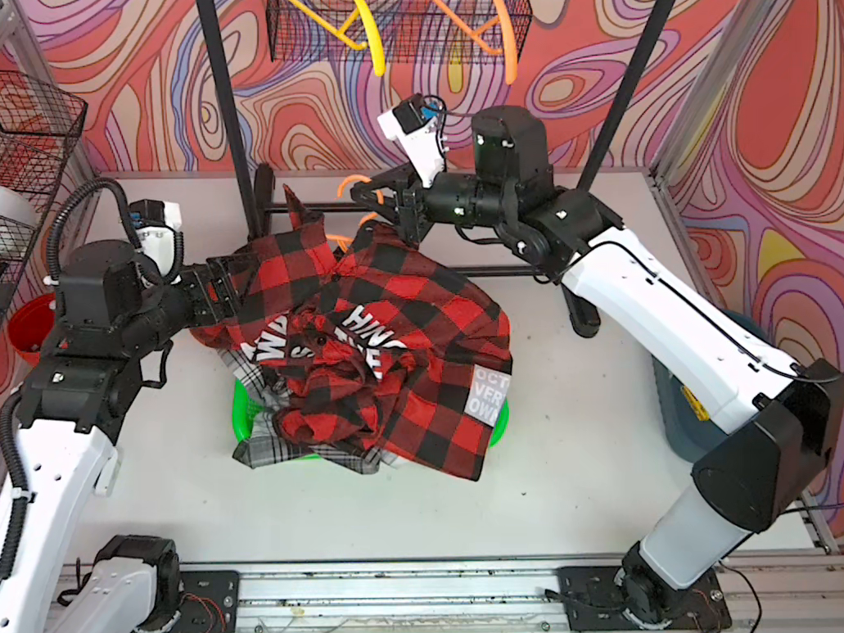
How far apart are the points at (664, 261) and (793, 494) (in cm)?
69.5
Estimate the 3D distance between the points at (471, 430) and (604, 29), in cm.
71.8
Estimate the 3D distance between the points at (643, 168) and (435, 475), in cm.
85.0
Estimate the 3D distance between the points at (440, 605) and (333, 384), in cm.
31.7
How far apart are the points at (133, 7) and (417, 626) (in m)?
0.991
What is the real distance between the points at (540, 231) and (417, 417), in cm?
32.0
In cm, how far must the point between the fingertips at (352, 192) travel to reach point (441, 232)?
11.8
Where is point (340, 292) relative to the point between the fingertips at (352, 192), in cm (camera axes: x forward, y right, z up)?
4.9, -1.5, -12.3
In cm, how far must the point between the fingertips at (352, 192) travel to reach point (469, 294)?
18.5
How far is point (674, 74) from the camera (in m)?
1.097
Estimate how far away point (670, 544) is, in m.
0.613
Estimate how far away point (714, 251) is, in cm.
110.5
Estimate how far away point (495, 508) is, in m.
0.832
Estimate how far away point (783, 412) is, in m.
0.436
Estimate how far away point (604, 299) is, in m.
0.529
